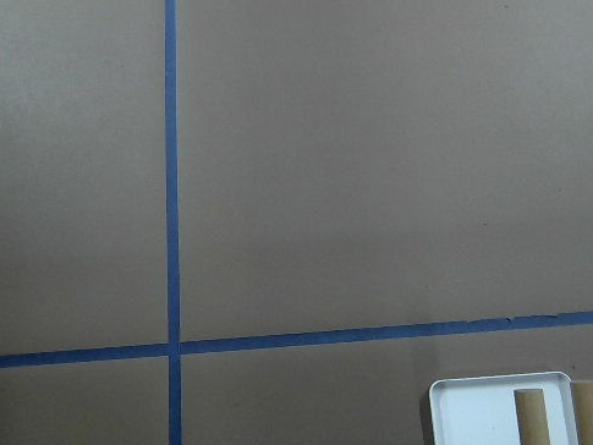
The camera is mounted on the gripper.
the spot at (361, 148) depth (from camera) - 19.1 inches
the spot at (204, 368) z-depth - 17.8 inches
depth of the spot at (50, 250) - 19.2 inches
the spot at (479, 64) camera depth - 19.5 inches
